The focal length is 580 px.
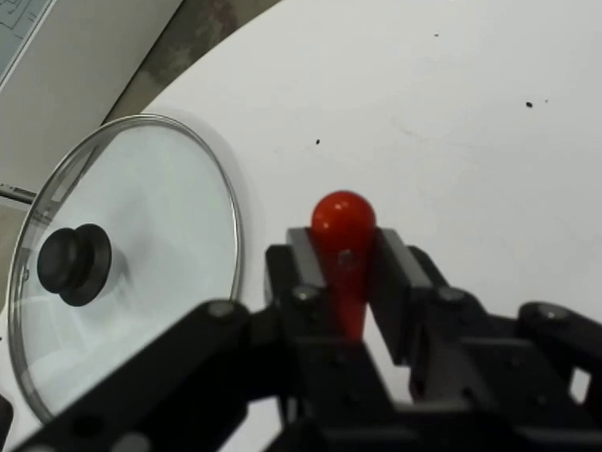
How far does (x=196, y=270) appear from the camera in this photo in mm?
387

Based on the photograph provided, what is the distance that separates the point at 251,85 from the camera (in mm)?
403

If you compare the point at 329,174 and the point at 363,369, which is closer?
the point at 363,369

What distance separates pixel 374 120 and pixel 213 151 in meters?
0.122

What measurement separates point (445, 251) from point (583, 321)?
18.0 centimetres

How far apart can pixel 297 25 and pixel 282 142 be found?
8.4 cm

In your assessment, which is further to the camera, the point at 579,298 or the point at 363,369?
the point at 579,298

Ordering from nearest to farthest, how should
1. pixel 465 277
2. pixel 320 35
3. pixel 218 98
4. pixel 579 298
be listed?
pixel 579 298, pixel 465 277, pixel 320 35, pixel 218 98

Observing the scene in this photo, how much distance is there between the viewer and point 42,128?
154.9 cm

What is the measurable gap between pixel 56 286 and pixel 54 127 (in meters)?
1.337

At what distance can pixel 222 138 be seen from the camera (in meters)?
0.407

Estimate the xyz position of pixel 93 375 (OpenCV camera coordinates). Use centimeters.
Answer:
(-15.0, 10.8, 41.3)

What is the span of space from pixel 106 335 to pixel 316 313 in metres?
0.332

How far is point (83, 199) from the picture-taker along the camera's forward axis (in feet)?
1.533

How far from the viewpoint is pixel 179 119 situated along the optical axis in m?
0.435

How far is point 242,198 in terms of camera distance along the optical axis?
38.6 centimetres

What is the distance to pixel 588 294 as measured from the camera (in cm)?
27.2

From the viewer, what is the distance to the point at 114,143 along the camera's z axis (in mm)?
461

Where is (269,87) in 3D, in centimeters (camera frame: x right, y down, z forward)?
(-2.1, -9.5, 39.4)

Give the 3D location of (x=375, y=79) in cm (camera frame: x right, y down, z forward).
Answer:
(4.4, -8.7, 35.2)

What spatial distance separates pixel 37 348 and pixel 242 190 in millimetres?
218

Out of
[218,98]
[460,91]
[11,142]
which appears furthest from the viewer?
[11,142]

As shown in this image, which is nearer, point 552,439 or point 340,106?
point 552,439
